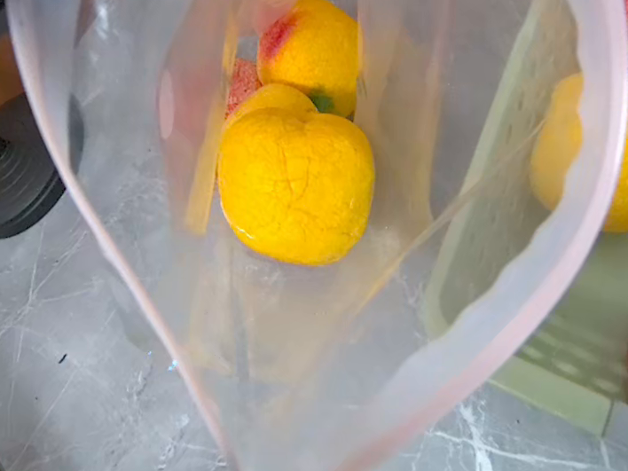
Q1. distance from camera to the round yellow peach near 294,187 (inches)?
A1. 9 inches

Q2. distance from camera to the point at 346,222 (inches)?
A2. 10 inches

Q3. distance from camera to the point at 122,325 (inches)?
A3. 15 inches

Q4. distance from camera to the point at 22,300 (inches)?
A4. 16 inches

